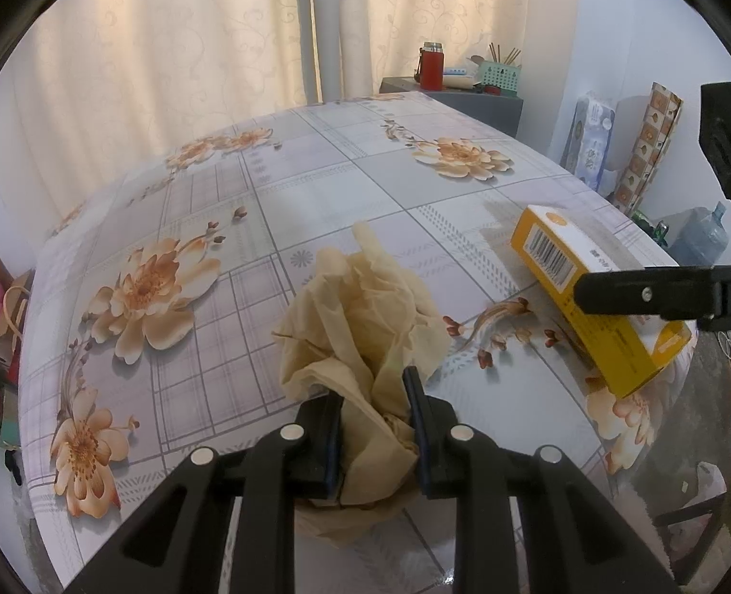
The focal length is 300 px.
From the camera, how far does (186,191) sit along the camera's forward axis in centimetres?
25.1

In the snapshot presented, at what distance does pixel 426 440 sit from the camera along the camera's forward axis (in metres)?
0.071

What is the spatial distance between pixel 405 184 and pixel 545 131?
125.7 centimetres

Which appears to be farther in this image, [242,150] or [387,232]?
[242,150]

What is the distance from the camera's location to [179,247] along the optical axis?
194 mm

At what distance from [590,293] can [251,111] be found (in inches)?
39.94

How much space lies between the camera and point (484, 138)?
0.309 meters

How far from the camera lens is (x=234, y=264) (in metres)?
0.178

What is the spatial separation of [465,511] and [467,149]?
1.075ft

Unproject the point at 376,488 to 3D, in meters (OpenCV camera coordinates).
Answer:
(0.003, 0.055, 0.071)

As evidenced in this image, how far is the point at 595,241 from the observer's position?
0.623 feet

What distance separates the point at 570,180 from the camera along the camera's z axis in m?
0.259

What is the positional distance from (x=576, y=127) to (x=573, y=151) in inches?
4.87

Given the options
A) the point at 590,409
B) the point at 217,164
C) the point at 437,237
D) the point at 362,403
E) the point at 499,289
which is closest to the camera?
the point at 362,403

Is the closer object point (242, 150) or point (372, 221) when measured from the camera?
point (372, 221)

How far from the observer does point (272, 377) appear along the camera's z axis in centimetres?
13.0

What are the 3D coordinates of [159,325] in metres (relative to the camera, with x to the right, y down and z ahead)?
(-0.128, 0.016, 0.149)

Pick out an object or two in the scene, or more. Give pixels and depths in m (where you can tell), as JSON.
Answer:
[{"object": "box", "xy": [611, 343], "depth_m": 0.094}, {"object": "flowered table", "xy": [187, 210], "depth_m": 0.226}, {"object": "grey cabinet", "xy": [465, 98], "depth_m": 0.819}, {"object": "red flask", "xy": [432, 67], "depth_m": 0.744}, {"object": "water jug", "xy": [704, 234]}, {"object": "crumpled beige paper wad", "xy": [360, 316], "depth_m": 0.110}]
